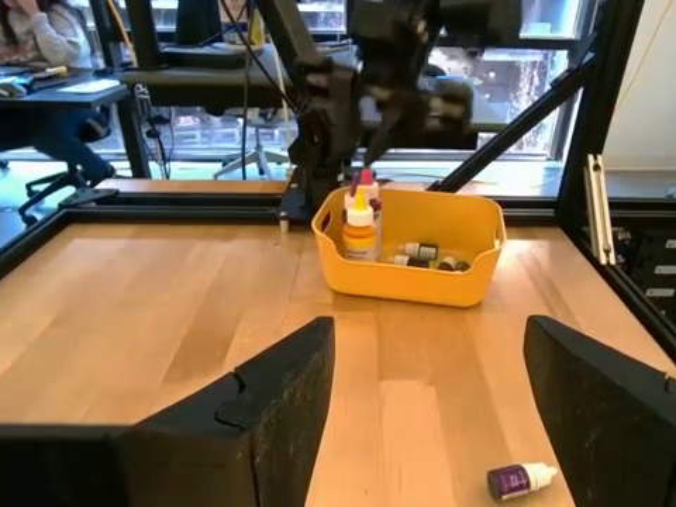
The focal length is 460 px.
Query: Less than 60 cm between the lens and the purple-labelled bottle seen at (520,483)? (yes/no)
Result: yes
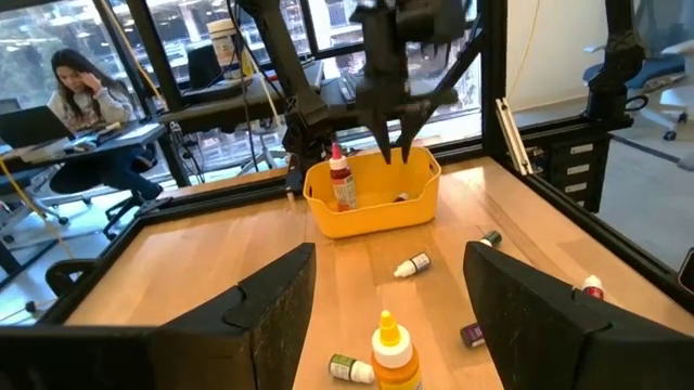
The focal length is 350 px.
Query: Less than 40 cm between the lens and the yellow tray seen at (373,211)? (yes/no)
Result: no
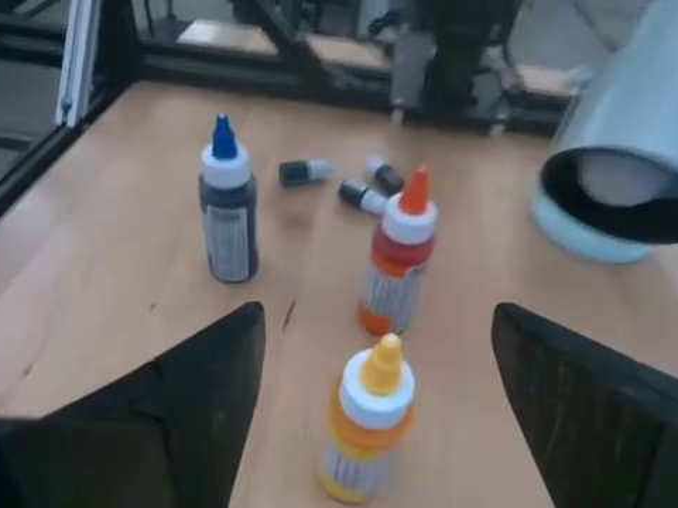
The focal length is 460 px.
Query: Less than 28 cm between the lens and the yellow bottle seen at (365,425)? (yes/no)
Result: yes
